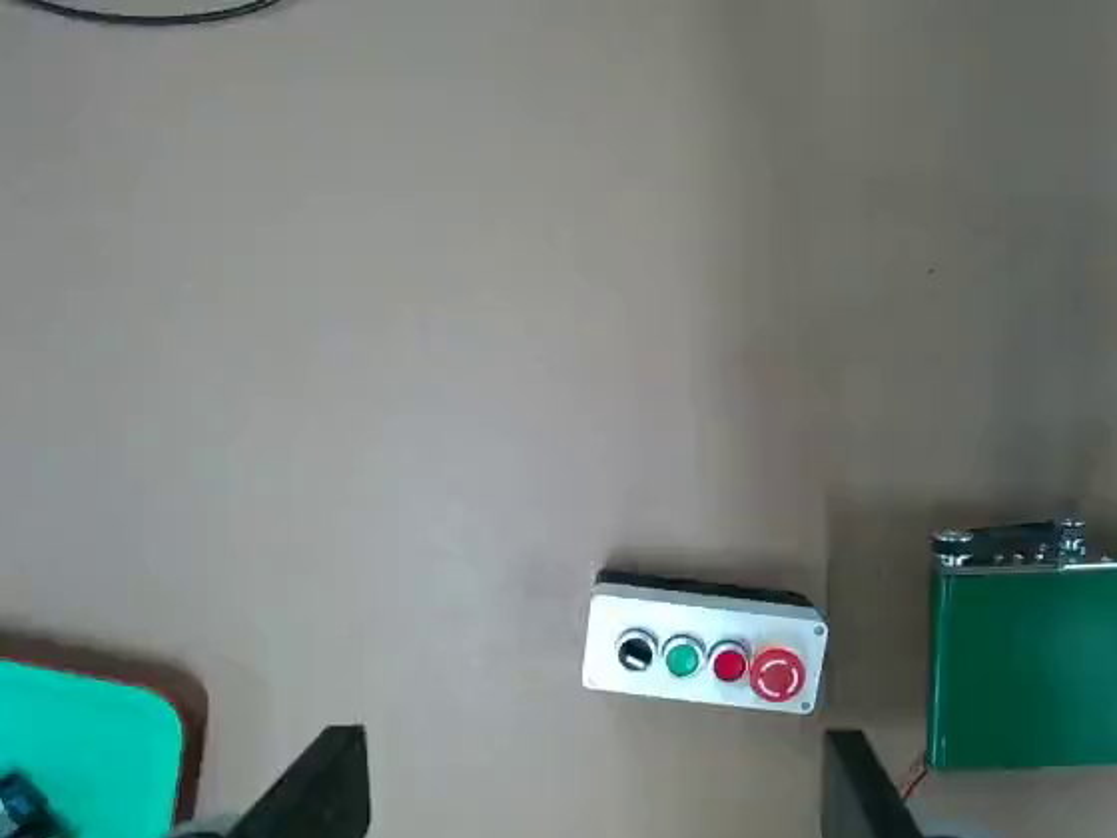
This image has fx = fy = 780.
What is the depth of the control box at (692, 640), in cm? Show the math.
Physical size ≈ 16.9 cm
Edges: (587, 628), (822, 656)
Apparent size = √((822 − 587)² + (656 − 628)²) = 237 px
Distance from the camera = focal length × physical size ÷ apparent size = 780 × 16.9 ÷ 237 = 55.6 cm
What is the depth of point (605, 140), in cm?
55.5
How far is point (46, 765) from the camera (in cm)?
62.0
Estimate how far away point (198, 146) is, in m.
0.552
